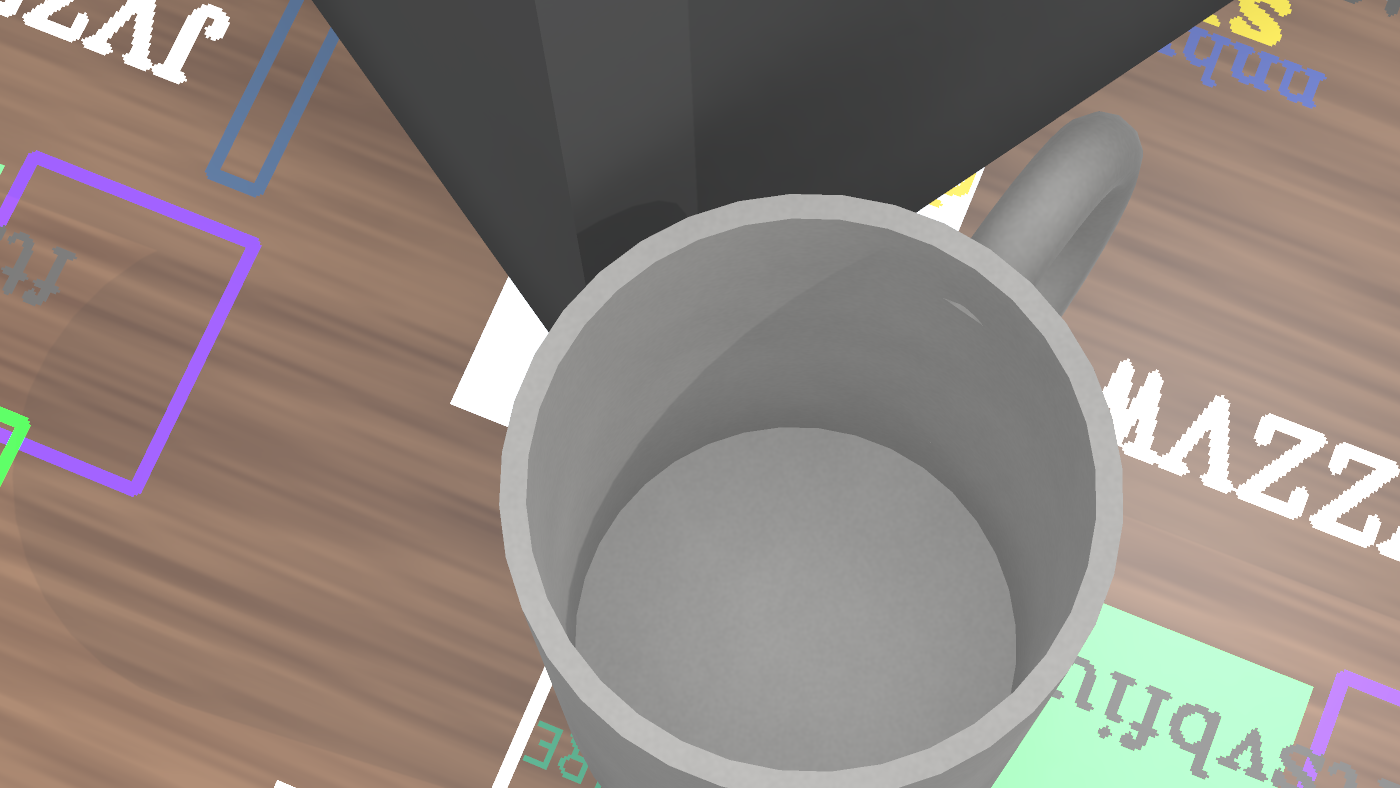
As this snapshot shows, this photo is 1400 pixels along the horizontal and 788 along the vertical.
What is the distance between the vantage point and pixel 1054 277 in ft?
1.199

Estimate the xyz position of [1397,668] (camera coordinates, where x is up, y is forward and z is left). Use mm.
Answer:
(-40, 384, -101)

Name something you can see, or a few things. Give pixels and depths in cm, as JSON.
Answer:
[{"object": "mug", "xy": [824, 485], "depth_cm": 38.9}]

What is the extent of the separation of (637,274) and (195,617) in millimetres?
118

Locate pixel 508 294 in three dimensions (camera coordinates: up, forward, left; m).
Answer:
(0.015, 0.402, 0.029)

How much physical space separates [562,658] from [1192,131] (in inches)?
6.42

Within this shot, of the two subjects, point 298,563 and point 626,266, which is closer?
point 626,266

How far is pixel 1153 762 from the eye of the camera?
38.1cm

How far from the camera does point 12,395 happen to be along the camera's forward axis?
39.9 centimetres

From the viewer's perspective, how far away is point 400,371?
1.310 ft

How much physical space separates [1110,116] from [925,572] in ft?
0.272

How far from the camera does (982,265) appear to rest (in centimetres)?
30.3

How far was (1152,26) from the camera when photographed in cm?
39.8

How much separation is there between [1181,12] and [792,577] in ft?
0.341

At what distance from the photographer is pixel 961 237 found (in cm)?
30.4

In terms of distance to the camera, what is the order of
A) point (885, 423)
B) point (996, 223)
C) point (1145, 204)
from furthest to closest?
point (1145, 204), point (885, 423), point (996, 223)

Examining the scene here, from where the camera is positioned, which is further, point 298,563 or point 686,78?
point 298,563

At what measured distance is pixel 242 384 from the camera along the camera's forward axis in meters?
0.399
